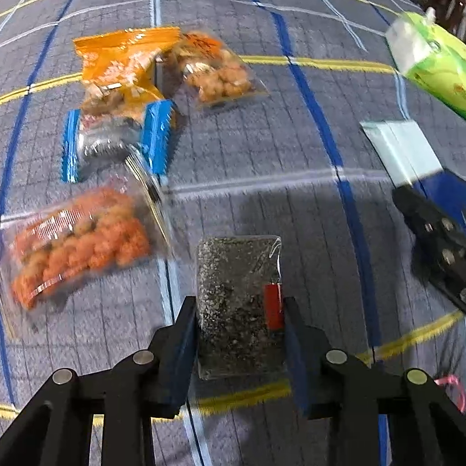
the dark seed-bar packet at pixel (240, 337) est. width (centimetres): 2.9
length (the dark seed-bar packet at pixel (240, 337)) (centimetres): 5.7
